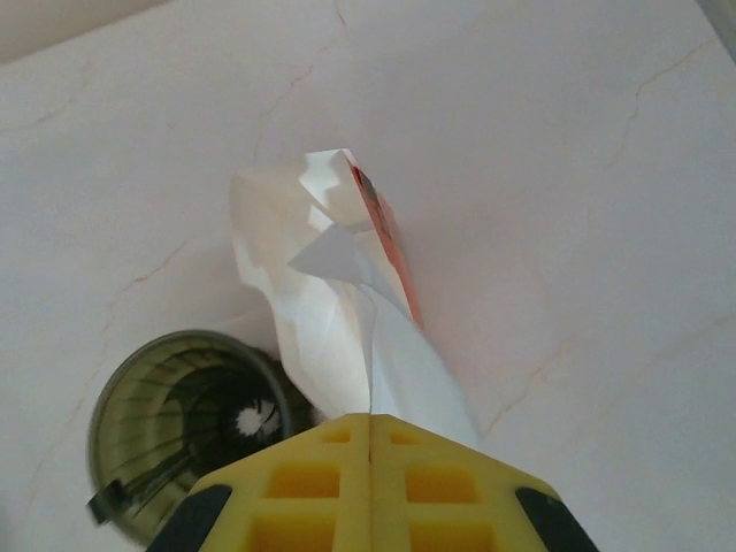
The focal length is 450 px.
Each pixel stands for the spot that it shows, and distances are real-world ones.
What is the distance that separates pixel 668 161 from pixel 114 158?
0.405m

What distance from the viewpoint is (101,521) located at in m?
0.224

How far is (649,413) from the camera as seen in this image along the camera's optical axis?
27.0 centimetres

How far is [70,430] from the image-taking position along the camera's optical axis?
0.313m

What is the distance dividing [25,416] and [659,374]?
42.6 cm

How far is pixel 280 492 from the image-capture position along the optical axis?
70 millimetres

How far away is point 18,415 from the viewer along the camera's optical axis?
32.0 cm

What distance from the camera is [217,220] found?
33.2 cm

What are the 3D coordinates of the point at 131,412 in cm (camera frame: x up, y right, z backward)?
(-7.2, -12.4, -23.7)

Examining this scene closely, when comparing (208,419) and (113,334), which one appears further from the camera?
(113,334)

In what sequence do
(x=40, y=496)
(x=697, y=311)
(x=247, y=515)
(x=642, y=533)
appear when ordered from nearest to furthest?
(x=247, y=515)
(x=642, y=533)
(x=697, y=311)
(x=40, y=496)

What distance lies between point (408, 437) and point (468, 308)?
0.224 m

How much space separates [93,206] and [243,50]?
17.0 centimetres

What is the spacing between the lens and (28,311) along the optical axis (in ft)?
1.101

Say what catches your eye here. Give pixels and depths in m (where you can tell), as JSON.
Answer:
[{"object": "dark olive dripper", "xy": [190, 427], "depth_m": 0.268}, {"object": "white paper coffee filter", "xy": [346, 323]}]

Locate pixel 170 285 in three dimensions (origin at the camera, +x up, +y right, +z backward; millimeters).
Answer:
(-7, -141, -326)

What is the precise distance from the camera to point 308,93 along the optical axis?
34.4 centimetres

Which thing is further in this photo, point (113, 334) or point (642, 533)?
point (113, 334)
